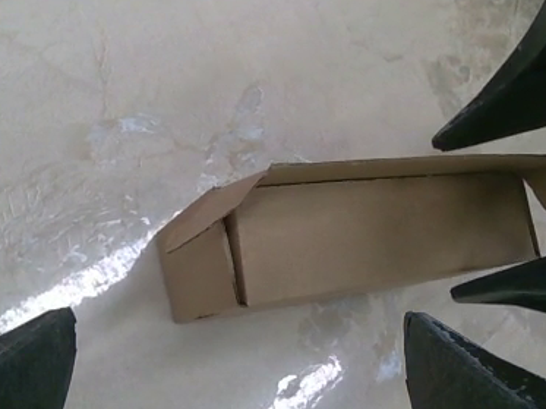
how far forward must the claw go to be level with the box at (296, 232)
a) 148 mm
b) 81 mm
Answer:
b)
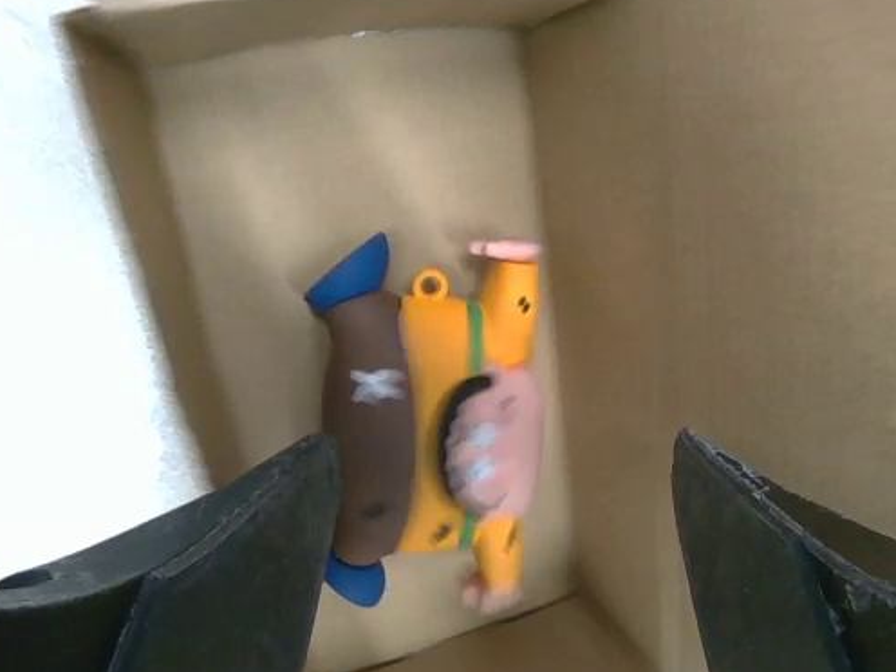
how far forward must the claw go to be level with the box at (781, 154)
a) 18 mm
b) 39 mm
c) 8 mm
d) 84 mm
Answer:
a)
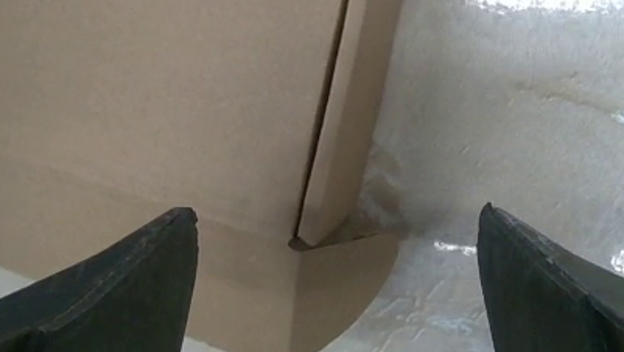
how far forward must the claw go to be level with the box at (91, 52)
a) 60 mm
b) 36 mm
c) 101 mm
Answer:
a)
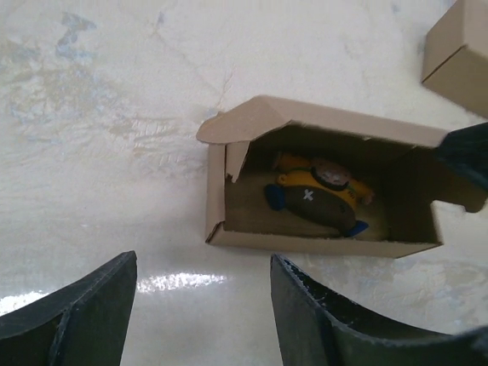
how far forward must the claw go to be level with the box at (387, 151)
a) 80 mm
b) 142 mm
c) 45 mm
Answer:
b)
